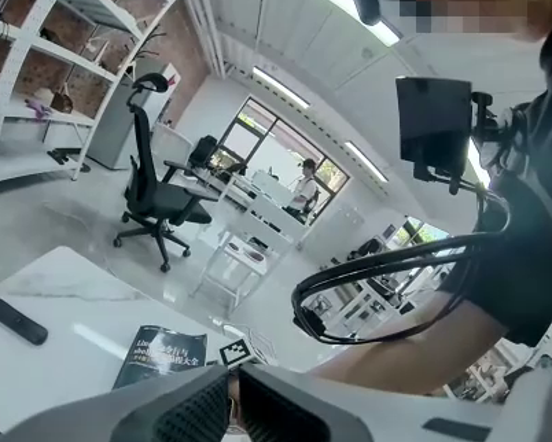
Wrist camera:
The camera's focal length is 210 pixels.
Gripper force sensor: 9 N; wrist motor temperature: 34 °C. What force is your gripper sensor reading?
My gripper force sensor is reading 9 N.
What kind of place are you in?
I'm in a bright indoor workspace that looks like an office or lab.
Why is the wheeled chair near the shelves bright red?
It isn't red; it's black.
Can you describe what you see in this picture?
My gripper is over a white table with a dark book on it, with a wheeled chair, shelves, a person by the windows and some looped black cables further off.
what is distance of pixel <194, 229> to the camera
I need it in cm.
229.7
